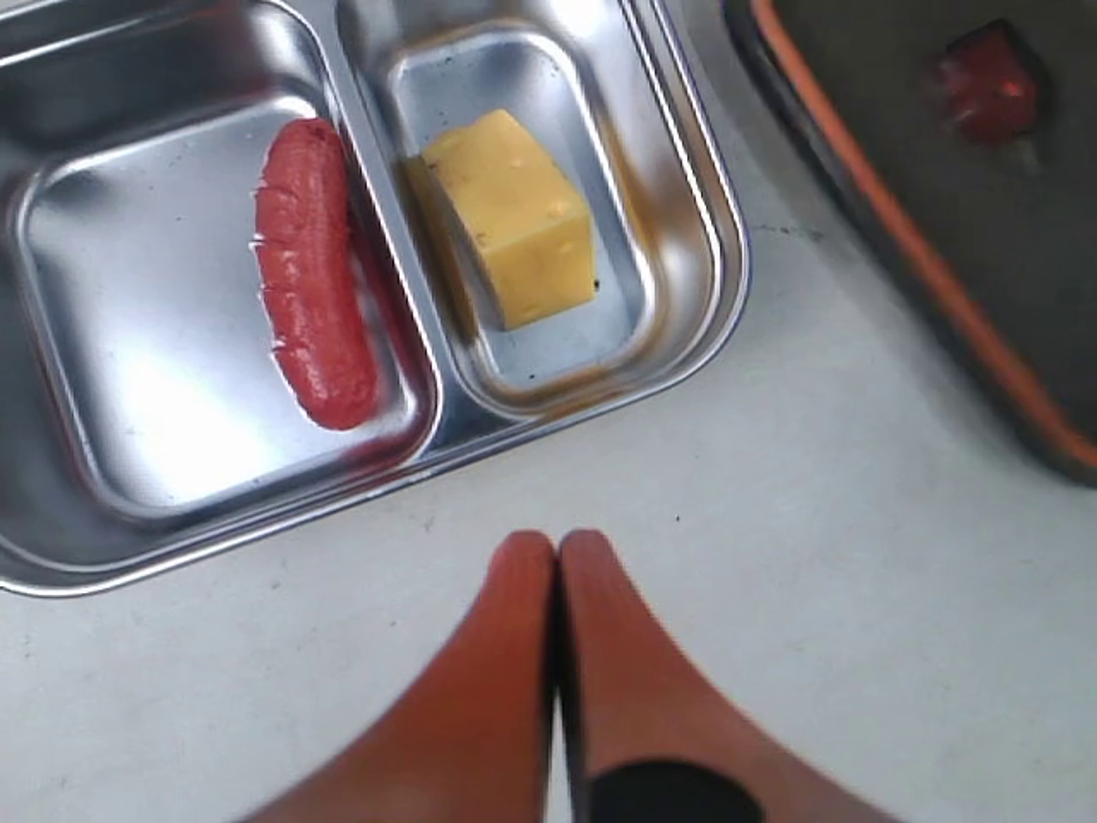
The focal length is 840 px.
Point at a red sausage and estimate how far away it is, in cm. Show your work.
Pixel: (321, 343)
Opposite edges: (287, 125), (335, 428)
Size in pixels = sqrt((335 - 287)^2 + (428 - 125)^2) = 307 px
Actual size: about 9.3 cm
Distance = focal length * actual size / size in pixels = 840 * 9.3 / 307 = 25.4 cm
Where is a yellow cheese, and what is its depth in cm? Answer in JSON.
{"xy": [516, 204], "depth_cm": 25.0}
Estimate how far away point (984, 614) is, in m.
0.286
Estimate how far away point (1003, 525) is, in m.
0.290
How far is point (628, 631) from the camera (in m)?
0.088
